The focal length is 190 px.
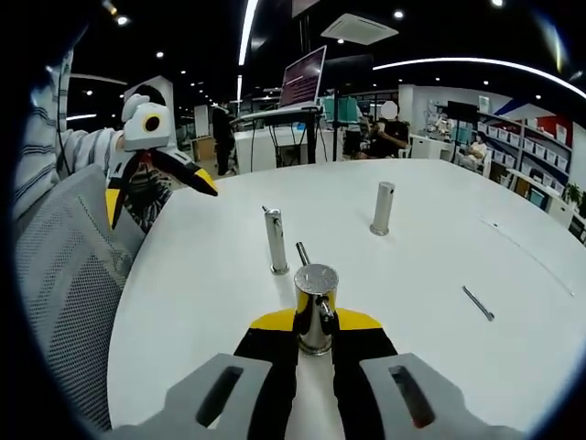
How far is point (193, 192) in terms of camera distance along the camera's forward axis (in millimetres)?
405

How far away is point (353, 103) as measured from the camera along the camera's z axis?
1.51m

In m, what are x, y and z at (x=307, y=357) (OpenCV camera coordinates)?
(0.001, 0.091, 0.109)

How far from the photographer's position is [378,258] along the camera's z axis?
19.6 centimetres

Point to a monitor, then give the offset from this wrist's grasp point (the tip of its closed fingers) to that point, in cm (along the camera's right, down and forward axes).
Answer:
[305,77], offset (-0.6, -59.1, 43.1)

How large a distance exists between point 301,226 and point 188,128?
583.4 cm

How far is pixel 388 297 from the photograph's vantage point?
151 mm

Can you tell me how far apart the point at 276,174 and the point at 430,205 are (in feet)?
1.18

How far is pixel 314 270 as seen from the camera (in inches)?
3.50

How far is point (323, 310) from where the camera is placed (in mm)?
88

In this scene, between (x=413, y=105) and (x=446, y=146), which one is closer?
(x=446, y=146)

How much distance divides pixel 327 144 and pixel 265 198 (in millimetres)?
1835

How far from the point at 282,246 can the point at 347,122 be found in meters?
1.76

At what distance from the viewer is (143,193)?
63.8 cm

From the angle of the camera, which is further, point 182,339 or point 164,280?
point 164,280

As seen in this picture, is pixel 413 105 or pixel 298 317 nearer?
pixel 298 317

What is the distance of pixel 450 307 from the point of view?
0.419 ft

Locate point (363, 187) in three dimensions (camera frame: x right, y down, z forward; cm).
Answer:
(12.0, -7.6, 38.7)
